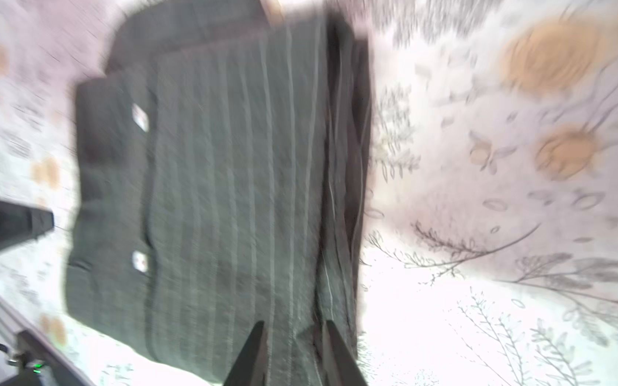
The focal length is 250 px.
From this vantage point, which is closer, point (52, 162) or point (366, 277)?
point (366, 277)

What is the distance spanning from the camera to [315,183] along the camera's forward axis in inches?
5.19

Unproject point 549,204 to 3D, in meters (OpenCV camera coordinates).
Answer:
(0.107, 0.005, 0.118)

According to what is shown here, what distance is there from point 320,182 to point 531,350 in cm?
12.6

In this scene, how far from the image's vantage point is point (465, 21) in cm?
12.4

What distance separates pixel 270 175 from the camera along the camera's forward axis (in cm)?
13.9

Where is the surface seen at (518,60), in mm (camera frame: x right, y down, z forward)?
(94, -56, 118)

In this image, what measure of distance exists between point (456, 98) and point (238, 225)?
5.19 inches

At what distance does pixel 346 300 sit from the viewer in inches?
5.71

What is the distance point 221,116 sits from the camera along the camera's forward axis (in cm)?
14.5

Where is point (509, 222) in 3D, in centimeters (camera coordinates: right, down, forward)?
(9.5, 1.3, 12.3)

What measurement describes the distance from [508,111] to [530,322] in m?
0.09

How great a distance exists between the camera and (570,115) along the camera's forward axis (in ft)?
0.37

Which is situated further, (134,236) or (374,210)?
(134,236)

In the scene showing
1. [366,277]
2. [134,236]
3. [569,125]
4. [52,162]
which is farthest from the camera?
[52,162]

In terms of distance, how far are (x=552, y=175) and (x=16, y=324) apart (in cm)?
67.5

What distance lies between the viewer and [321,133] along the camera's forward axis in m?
0.13

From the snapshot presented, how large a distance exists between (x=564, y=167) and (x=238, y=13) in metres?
0.19

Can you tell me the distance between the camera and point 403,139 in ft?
0.45

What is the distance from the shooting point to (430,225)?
136 mm

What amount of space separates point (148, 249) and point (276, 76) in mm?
140

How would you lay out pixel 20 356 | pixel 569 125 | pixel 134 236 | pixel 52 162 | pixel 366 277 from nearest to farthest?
pixel 569 125 → pixel 366 277 → pixel 134 236 → pixel 52 162 → pixel 20 356

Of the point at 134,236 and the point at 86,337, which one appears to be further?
the point at 86,337
